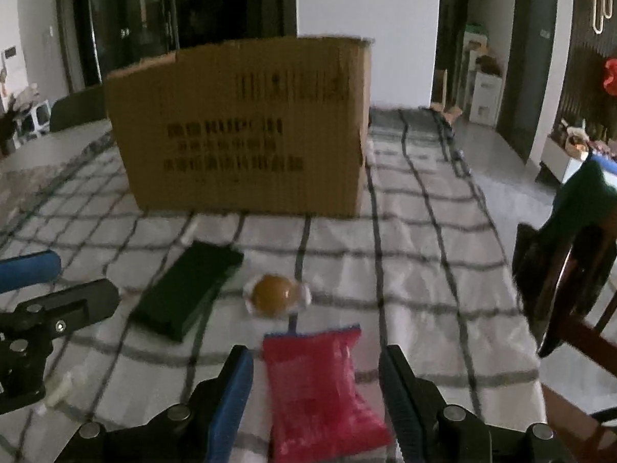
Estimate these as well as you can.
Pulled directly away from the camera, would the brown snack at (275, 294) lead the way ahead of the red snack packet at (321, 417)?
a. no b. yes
b
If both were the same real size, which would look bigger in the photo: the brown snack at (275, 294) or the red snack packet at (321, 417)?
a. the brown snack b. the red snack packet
b
